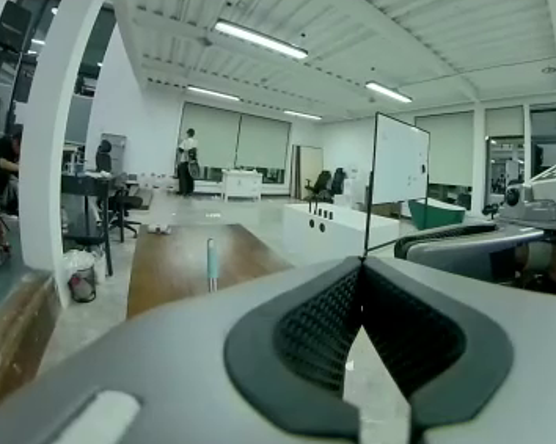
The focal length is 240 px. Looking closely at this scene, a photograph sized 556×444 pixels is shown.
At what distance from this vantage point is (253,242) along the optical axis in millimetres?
1317

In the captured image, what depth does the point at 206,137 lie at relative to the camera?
5.928 meters

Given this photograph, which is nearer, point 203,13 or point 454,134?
point 203,13

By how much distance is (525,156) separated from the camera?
8.397 ft

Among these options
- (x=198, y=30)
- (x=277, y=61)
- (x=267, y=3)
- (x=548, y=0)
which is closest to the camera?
(x=548, y=0)

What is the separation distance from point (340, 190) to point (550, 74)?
501.6 cm

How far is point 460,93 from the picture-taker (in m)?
3.046

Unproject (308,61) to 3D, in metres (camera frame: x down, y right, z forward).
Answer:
(-2.603, 0.368, 3.321)

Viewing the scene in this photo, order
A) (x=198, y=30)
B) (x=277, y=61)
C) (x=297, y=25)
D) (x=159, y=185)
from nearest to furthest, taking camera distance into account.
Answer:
(x=297, y=25)
(x=198, y=30)
(x=277, y=61)
(x=159, y=185)

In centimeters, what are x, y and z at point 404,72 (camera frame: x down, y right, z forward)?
(-241.2, 200.0, 296.5)

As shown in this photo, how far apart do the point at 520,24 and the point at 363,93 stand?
3.177m

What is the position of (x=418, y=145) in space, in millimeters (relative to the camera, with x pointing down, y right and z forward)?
(-838, 1615, 2322)

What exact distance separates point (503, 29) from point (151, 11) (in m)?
4.474

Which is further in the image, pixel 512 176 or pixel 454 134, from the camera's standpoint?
pixel 454 134

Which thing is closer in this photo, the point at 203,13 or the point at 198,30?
the point at 203,13

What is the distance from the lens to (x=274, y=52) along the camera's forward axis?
314.6 centimetres

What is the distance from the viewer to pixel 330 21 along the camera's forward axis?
2066 millimetres

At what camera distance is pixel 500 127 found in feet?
9.186

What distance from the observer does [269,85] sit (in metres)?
4.822

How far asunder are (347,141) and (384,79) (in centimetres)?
202.9

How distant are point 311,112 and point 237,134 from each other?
1.997 m

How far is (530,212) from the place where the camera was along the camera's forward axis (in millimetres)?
122

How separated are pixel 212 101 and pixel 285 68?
283.8cm
